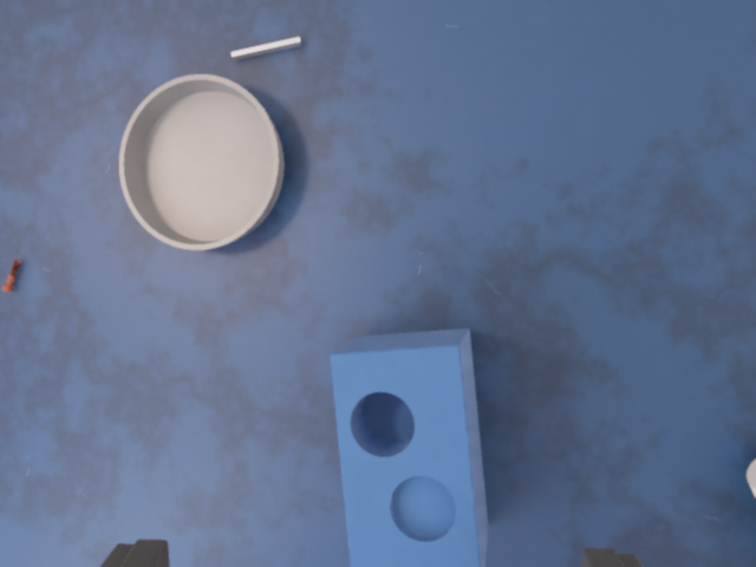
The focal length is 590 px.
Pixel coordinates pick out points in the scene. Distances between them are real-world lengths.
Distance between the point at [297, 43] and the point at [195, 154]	2.7 inches
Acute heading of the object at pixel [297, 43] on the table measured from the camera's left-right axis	7°
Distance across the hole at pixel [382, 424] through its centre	0.9 inches
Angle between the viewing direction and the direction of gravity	12°
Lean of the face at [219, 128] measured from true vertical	90°
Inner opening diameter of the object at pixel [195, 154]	2.9 inches
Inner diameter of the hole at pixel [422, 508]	0.9 inches
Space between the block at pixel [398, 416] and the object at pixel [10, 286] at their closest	7.1 inches
